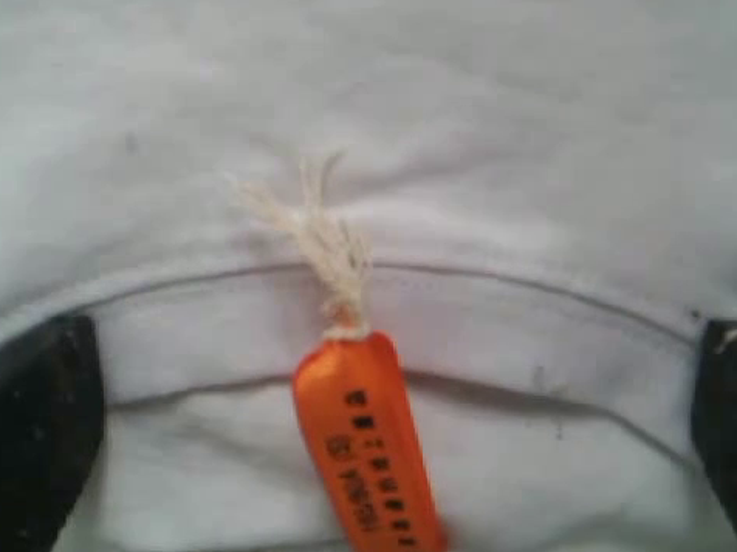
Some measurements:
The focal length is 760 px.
1. Give the lateral move that would center the gripper on the orange neck tag at (366, 446). (in cm)
Left: 0.5cm.
2. How far does the camera sit from the ribbed neckband at (521, 328)? (in cm)
12.1cm.
3. The ribbed neckband at (521, 328) is the target. How far do I shift sideways and vertically to align? (in cm)
Right: 1.8cm, up: 0.6cm.
